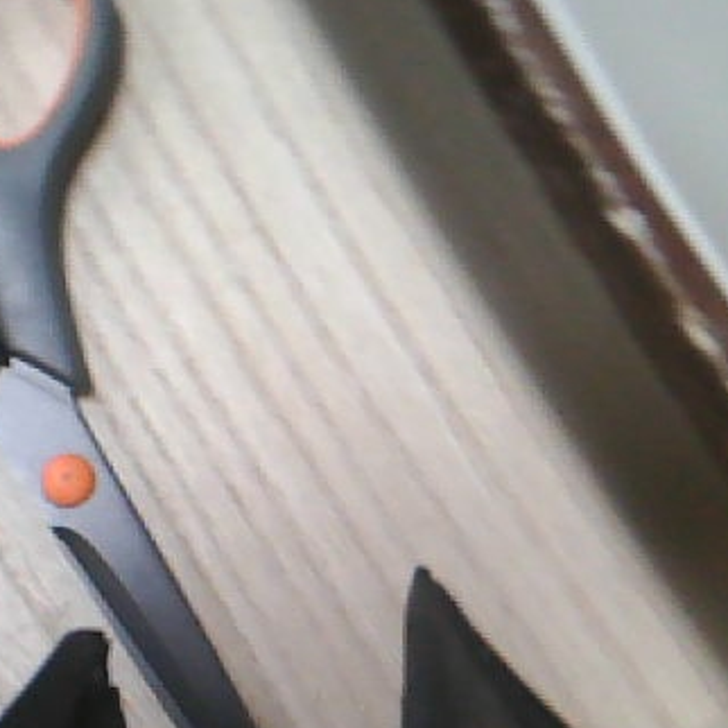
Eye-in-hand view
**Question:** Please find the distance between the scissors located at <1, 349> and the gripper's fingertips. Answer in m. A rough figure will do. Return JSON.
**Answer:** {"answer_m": 0.11}

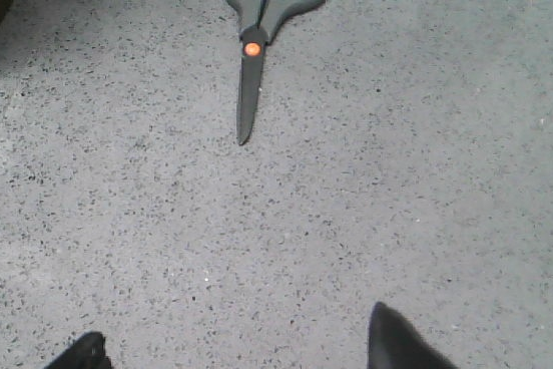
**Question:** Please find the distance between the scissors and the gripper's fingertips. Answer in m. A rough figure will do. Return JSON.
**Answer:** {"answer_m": 0.31}

